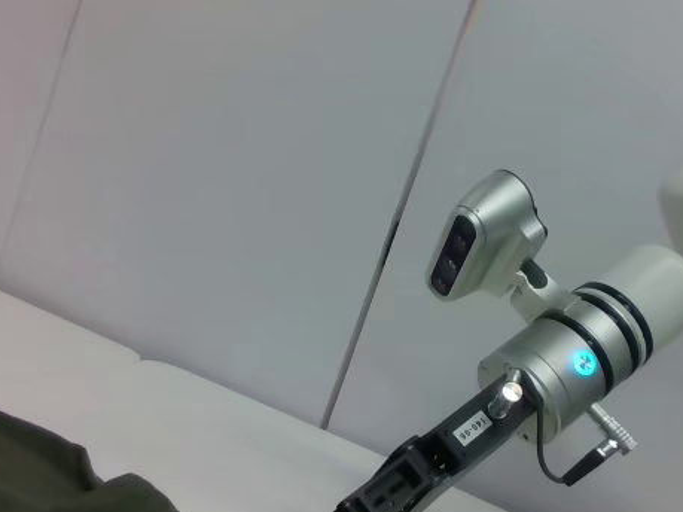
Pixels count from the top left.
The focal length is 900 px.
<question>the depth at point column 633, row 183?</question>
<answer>0.779 metres</answer>
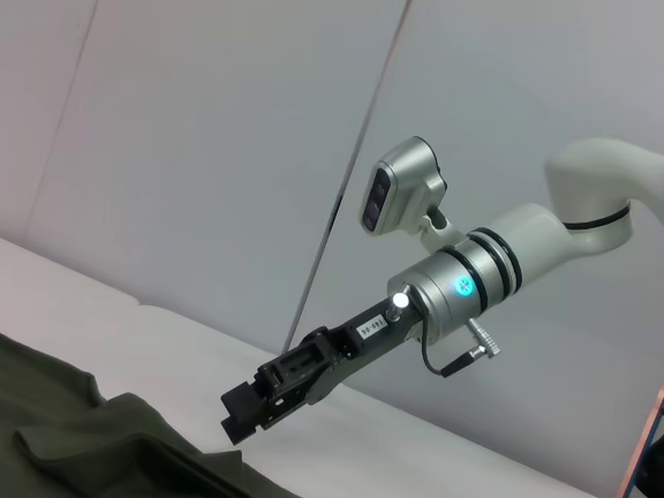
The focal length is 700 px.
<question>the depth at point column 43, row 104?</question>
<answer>0.933 metres</answer>
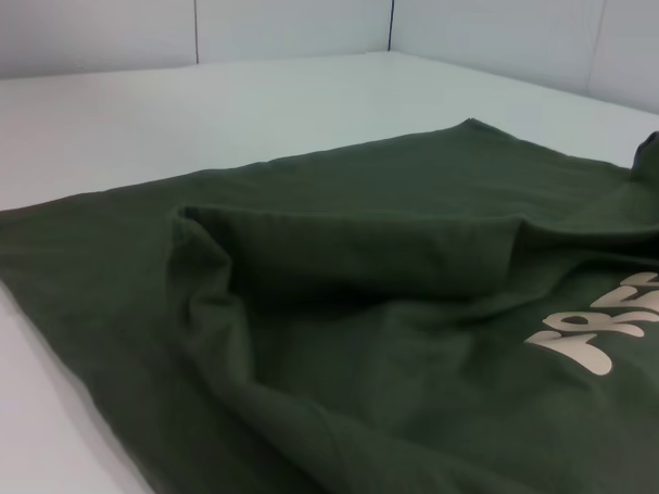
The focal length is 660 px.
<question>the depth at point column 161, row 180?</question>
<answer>0.527 metres</answer>
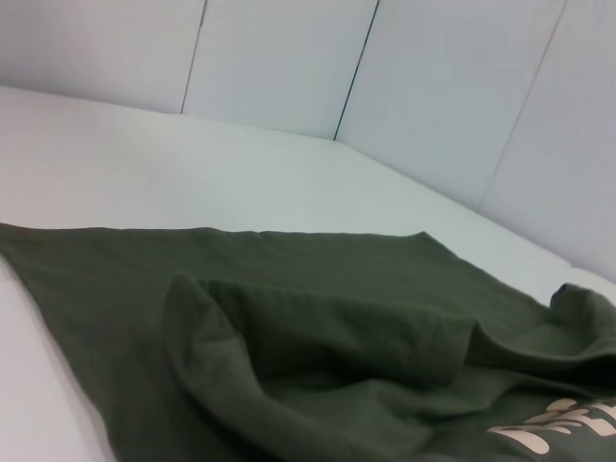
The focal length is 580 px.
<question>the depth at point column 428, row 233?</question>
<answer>0.814 metres</answer>
